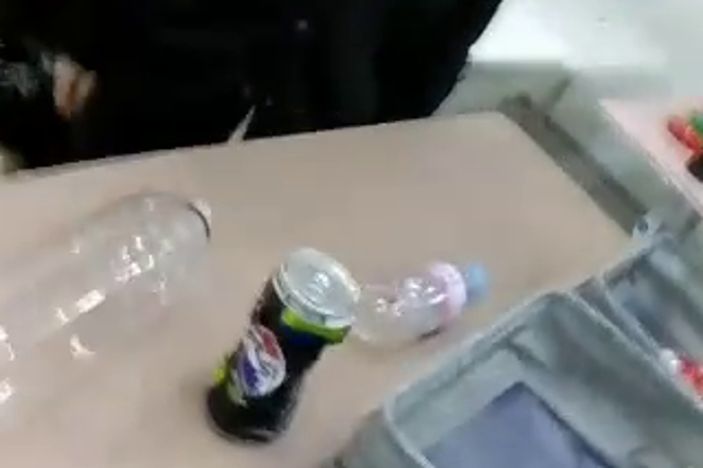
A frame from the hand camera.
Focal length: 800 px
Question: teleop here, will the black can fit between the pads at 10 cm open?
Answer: yep

